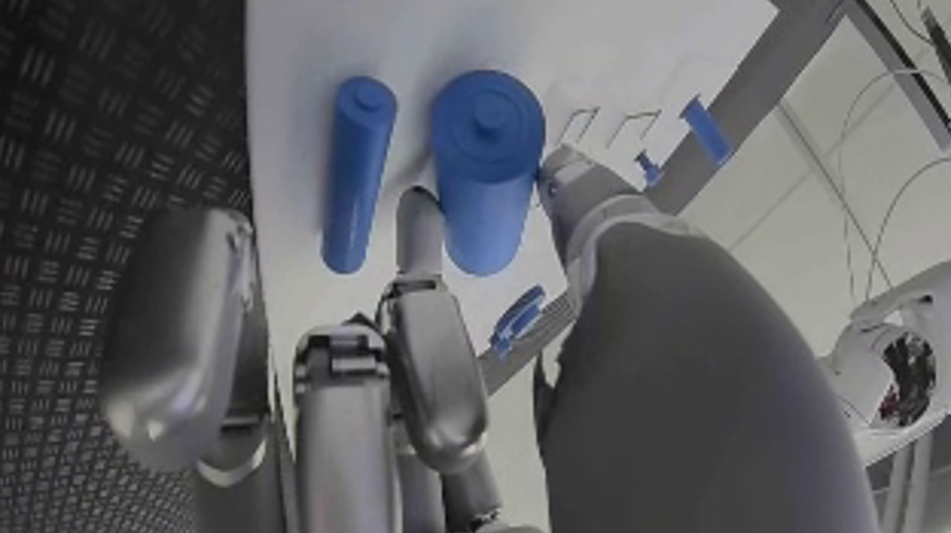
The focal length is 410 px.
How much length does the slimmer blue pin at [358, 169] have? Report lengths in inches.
approximately 2 inches
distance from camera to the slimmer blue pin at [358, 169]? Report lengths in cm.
approximately 9 centimetres
